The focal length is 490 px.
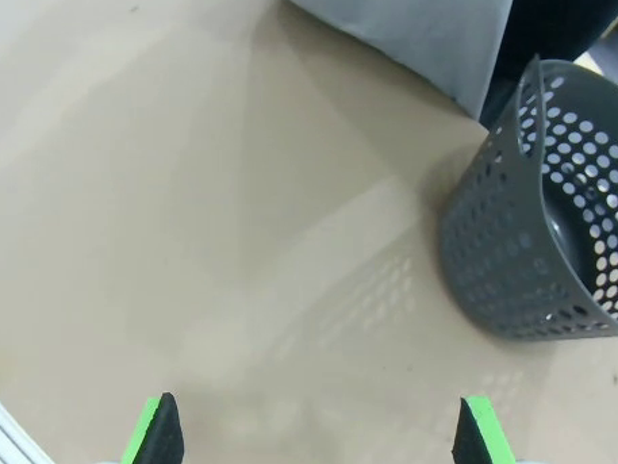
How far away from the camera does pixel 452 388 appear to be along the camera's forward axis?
1.498 feet

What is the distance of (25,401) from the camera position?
37.6 centimetres

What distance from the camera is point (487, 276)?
403mm

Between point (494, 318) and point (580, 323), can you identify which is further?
point (494, 318)

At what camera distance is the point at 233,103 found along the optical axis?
0.52m

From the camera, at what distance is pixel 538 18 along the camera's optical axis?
473mm

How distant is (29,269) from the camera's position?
41.9cm

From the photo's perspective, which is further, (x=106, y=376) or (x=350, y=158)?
(x=350, y=158)

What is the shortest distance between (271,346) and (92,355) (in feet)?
0.55

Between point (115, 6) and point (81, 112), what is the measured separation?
0.17 metres

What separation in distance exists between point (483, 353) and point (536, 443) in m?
0.12

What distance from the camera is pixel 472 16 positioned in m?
0.44

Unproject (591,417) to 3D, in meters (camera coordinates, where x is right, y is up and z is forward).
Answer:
(0.330, -0.211, 0.474)

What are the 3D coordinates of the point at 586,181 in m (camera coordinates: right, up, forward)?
(0.312, 0.062, 0.490)

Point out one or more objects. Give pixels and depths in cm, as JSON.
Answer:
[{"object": "black basket", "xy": [524, 273], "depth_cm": 34.9}]

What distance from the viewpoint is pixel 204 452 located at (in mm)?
394

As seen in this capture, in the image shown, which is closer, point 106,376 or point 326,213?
point 106,376

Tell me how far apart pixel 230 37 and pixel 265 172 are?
19.1 cm
